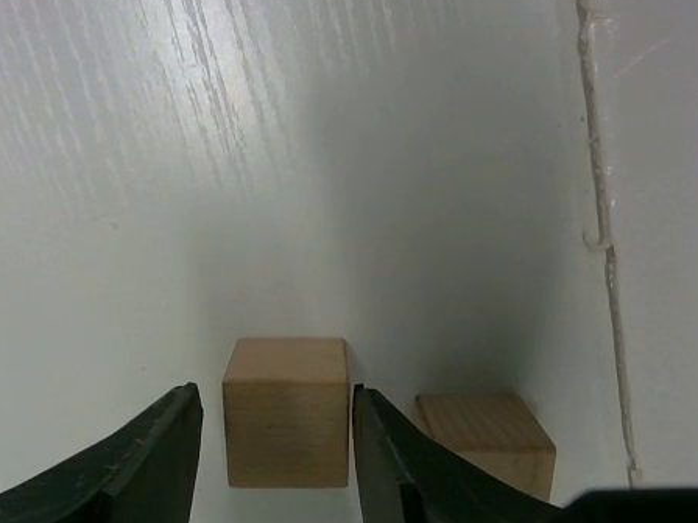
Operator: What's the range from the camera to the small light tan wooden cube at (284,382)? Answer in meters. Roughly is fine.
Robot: 0.14 m from the camera.
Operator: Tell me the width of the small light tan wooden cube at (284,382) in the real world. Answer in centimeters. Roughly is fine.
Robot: Roughly 3 cm.
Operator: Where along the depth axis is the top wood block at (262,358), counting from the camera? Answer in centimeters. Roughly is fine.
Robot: I'd estimate 15 cm.
